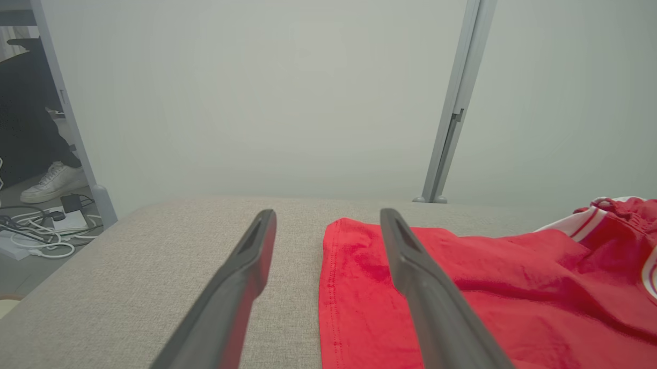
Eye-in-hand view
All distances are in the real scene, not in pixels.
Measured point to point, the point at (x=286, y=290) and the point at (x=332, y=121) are 0.488 m apart.
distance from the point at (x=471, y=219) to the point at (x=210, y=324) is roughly 0.446 m
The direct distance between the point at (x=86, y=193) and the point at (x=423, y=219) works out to 1.403 m.
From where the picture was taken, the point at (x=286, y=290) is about 0.270 m away.
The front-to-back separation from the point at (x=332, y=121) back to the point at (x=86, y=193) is 0.460 m.
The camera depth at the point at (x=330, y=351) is 0.213 m.
